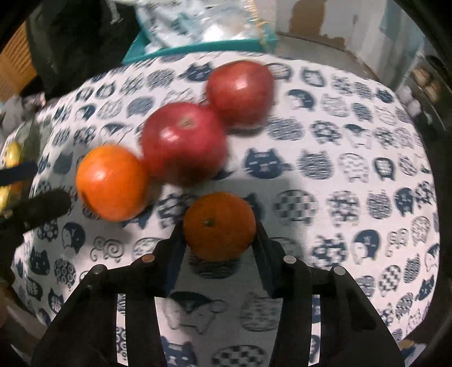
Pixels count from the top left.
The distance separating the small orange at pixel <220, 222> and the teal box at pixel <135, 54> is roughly 18.5 inches.
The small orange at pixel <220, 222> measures 1.7 inches across.
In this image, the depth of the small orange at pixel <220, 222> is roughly 3.5 inches.
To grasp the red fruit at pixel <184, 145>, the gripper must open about 2.4 inches.
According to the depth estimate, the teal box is 12.6 inches from the camera.
